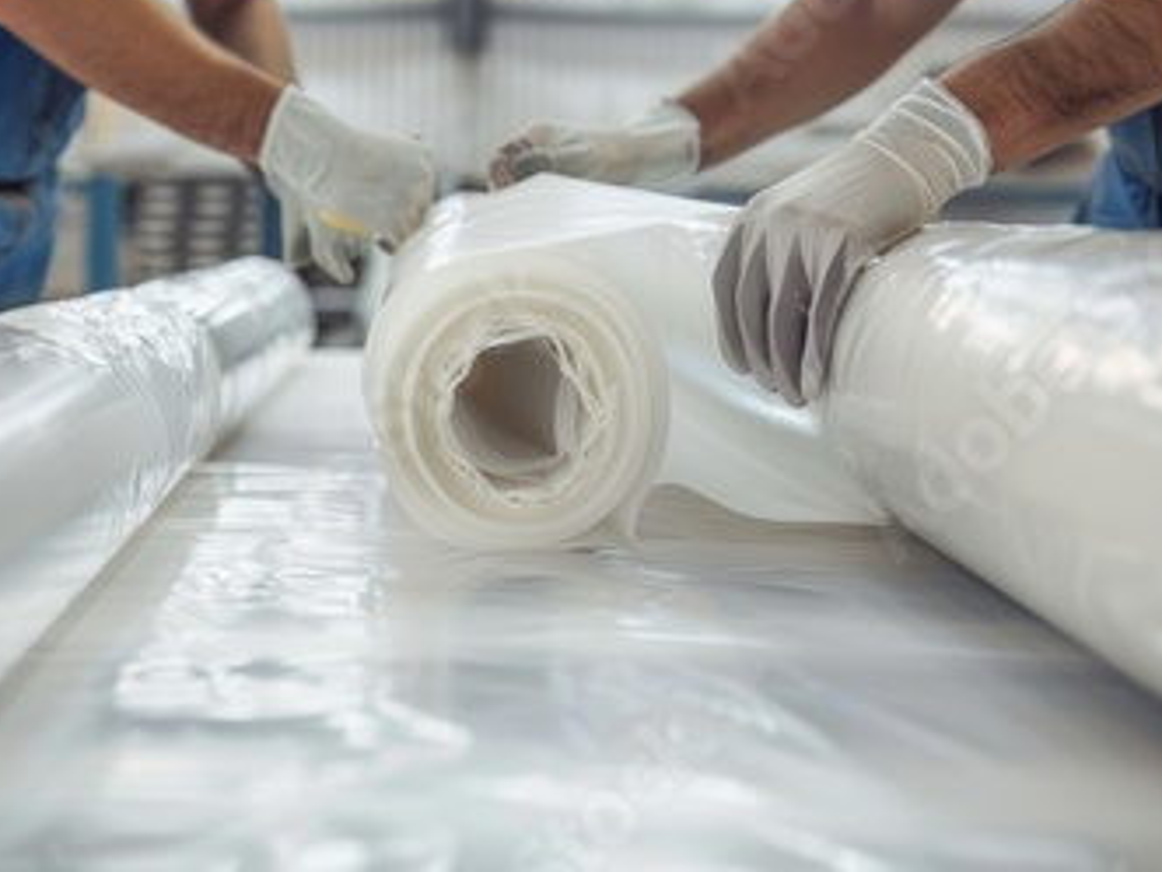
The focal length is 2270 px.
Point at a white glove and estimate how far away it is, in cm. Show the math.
Location: (838, 236)
Edge pixels: (729, 362), (957, 99)
Size in pixels = sqrt((957 - 729)^2 + (362 - 99)^2) = 348 px
Real size ≈ 24.4 cm
Depth = focal length * real size / size in pixels = 2270 * 24.4 / 348 = 159.2 cm
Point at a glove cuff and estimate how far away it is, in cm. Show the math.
Location: (936, 138)
Edge pixels: (887, 110), (985, 176)
Size in pixels = sqrt((985 - 887)^2 + (176 - 110)^2) = 118 px
Real size ≈ 8.4 cm
Depth = focal length * real size / size in pixels = 2270 * 8.4 / 118 = 161.6 cm
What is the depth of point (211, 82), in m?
1.88
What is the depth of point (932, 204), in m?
1.62
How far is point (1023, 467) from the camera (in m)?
1.34
